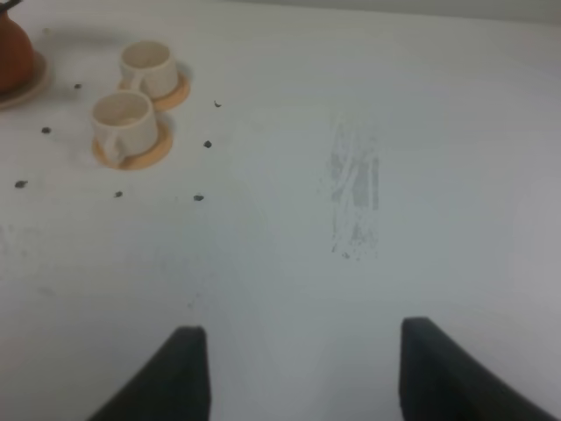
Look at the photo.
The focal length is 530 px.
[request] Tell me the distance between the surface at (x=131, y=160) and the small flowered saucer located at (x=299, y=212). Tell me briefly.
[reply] I can't spot any small flowered saucer.
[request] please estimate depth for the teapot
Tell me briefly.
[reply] That's 20.4 inches.
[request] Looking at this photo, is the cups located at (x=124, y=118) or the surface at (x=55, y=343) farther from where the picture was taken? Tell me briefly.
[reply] I think the cups located at (x=124, y=118).
